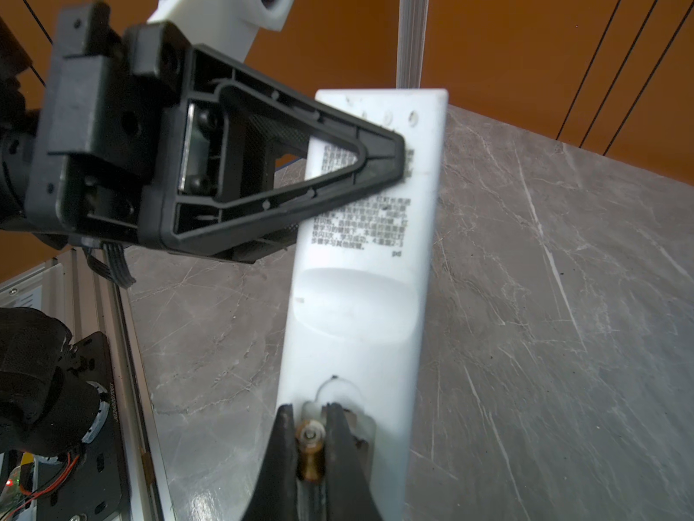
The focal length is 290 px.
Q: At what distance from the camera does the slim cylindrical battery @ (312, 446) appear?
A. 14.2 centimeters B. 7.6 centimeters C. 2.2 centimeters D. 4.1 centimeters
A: B
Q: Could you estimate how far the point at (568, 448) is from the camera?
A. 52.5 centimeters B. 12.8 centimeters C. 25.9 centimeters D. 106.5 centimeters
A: C
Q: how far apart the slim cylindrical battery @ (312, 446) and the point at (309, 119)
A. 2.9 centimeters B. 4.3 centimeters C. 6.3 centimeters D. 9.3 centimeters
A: D
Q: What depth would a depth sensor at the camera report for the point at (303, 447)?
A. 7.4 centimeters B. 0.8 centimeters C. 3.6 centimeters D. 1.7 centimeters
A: A
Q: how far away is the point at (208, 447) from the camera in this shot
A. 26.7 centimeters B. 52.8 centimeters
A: A
